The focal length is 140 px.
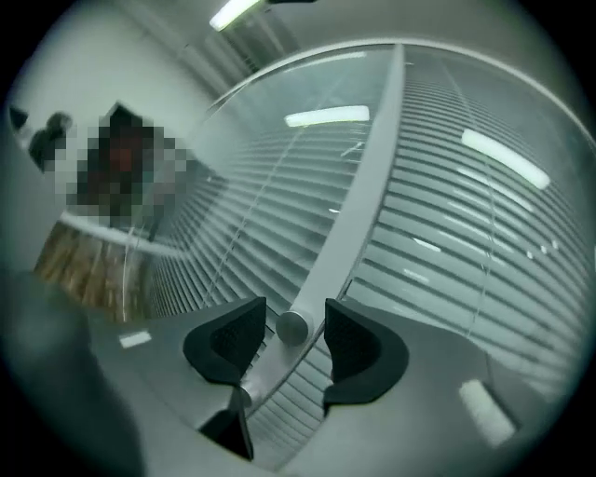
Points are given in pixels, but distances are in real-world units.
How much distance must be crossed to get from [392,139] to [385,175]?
0.059 meters

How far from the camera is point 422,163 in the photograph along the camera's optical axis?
0.392 ft

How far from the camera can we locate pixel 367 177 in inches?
5.30

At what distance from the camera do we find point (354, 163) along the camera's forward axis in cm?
16.6

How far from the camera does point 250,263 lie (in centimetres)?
19.0

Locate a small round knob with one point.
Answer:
(291, 327)

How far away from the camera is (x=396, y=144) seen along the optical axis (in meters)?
0.134

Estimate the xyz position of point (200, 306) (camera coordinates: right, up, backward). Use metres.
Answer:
(-0.186, -0.132, -0.218)

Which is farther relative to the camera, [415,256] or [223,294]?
[223,294]

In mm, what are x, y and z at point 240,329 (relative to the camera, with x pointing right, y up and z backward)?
(-31, -50, -64)

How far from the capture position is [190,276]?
26.1 cm

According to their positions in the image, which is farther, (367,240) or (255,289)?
(255,289)

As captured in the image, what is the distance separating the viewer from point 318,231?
0.521 ft

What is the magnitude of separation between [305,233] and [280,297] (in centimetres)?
8.1

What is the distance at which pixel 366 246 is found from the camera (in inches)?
4.92

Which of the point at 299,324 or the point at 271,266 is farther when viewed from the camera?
the point at 271,266

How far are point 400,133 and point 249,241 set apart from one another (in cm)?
26.5

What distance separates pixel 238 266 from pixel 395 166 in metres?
0.246
